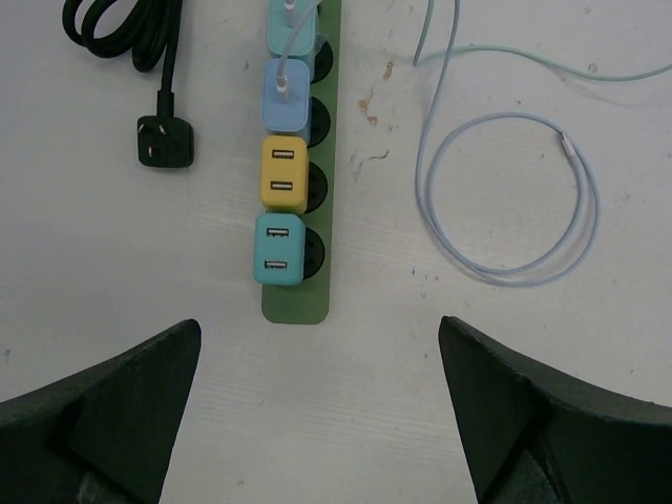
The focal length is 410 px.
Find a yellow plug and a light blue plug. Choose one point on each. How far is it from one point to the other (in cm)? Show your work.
Yellow plug: at (284, 152), depth ≈ 23.0 cm
Light blue plug: at (280, 231), depth ≈ 22.8 cm
Offset across the image ≈ 4.4 cm
Depth offset = 23.0 - 22.8 = 0.2 cm
Straight-line distance = √(offset across the image² + depth offset²) = √(4.4² + 0.2²) = 4.4 cm
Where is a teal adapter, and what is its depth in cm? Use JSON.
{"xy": [278, 30], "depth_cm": 23.4}
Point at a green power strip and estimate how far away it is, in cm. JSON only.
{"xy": [301, 303], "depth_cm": 28.4}
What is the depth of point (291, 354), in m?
0.300
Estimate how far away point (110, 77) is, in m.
0.295
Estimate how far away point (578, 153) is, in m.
0.315
